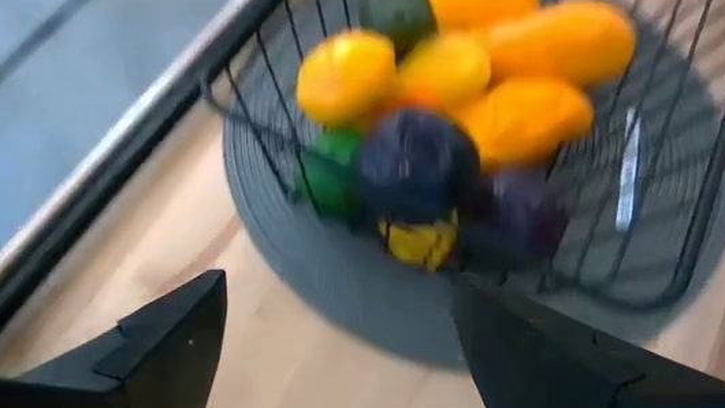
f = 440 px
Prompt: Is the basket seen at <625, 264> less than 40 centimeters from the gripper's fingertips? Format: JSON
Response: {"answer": true}

